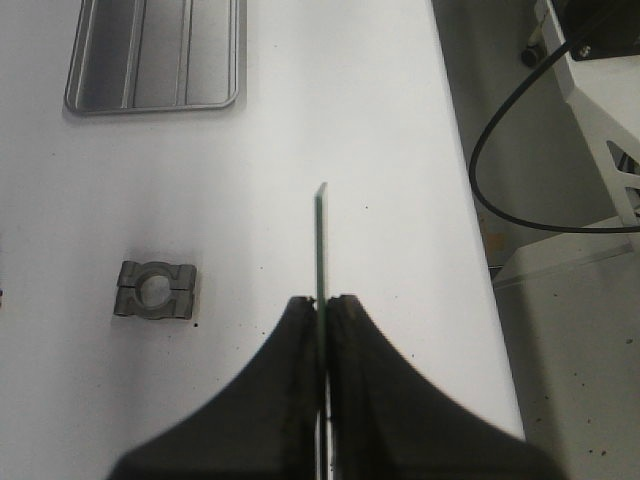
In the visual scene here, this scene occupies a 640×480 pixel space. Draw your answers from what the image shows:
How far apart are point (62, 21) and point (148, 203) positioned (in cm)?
21.4

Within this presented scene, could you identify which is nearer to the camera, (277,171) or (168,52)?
(277,171)

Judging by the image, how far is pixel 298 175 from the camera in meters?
0.390

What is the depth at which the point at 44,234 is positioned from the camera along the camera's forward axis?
0.375 m

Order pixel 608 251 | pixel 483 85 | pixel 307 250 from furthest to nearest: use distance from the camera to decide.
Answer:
pixel 483 85, pixel 608 251, pixel 307 250

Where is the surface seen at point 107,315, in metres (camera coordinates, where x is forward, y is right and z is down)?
(0.349, -0.151, 0.069)

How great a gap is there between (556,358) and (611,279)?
12.5 cm

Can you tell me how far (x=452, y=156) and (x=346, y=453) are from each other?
342 mm

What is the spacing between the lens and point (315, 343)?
4.12 inches

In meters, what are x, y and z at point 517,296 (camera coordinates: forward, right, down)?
(0.728, 0.290, 0.116)

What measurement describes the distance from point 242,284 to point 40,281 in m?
0.147

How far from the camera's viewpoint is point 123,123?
0.412 m

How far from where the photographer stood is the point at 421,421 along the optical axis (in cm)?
6.6

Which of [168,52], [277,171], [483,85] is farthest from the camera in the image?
[483,85]

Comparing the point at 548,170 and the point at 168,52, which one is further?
the point at 548,170

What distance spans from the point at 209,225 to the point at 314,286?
0.094 m

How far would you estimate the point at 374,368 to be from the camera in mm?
84

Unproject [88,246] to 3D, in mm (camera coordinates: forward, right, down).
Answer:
(370, -174, 22)

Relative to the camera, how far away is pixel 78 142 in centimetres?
40.6

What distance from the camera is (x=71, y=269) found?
0.363 metres

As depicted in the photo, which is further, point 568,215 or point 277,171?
point 568,215

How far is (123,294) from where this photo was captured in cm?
34.3

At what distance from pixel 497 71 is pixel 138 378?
4.226ft
